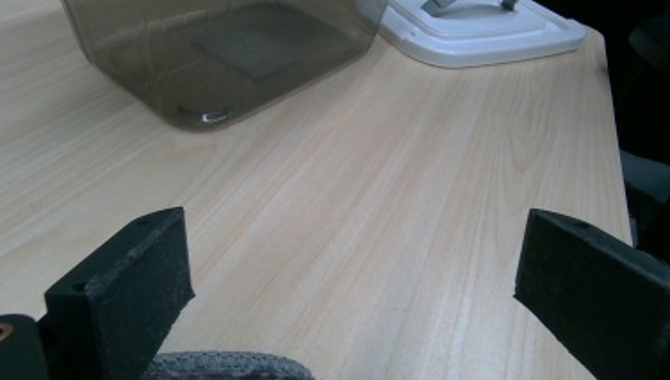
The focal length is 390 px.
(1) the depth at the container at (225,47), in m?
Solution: 0.191 metres
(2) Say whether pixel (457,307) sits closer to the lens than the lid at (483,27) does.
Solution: Yes
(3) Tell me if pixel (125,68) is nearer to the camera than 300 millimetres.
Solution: Yes
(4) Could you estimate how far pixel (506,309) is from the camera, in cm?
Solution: 18.0 centimetres
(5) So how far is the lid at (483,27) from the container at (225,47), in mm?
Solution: 277 millimetres
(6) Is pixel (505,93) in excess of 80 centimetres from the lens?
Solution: No
